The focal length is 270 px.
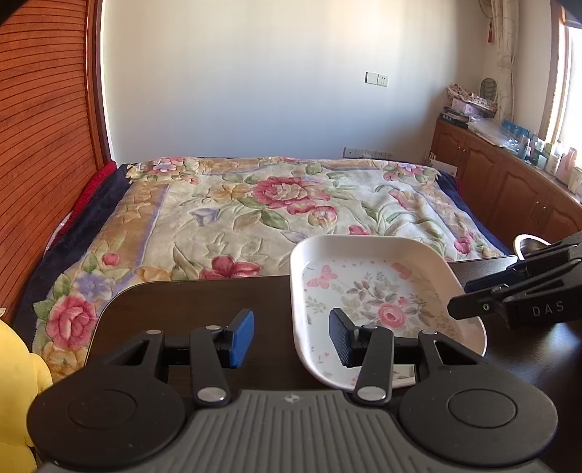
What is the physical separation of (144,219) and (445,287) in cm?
74.8

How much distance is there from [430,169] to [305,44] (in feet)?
3.714

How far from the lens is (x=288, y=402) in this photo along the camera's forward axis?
57 mm

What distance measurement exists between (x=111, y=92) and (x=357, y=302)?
2078 millimetres

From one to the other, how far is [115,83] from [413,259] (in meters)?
2.065

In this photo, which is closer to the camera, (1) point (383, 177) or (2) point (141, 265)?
(2) point (141, 265)

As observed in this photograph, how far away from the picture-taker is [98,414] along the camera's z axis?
43 mm

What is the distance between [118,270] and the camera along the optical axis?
528 mm

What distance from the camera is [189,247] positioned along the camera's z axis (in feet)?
2.155

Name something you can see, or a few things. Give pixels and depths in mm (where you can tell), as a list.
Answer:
- yellow plush toy (15, 382)
- dark table (182, 309): 197 mm
- slatted wooden wardrobe (44, 127)
- white square plate (367, 291): 219 mm
- bowl (527, 242)
- floral quilt (273, 211): 827 mm

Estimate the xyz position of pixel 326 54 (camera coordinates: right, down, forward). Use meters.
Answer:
(0.221, -1.323, 1.436)

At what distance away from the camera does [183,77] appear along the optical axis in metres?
1.397

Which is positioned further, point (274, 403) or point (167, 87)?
point (167, 87)

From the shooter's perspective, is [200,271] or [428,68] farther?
[428,68]

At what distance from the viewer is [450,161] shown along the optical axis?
1.715 metres

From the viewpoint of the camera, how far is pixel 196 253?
25.40 inches

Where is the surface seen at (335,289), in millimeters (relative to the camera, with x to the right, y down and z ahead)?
(34, 29, 219)

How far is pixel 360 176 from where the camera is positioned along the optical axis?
110.2 centimetres
